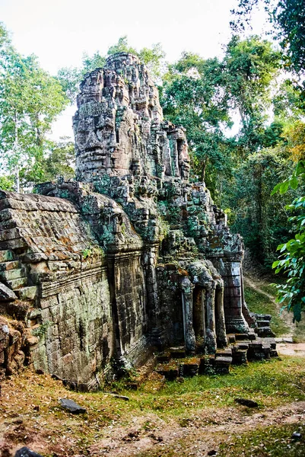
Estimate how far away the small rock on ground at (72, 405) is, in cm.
508.6
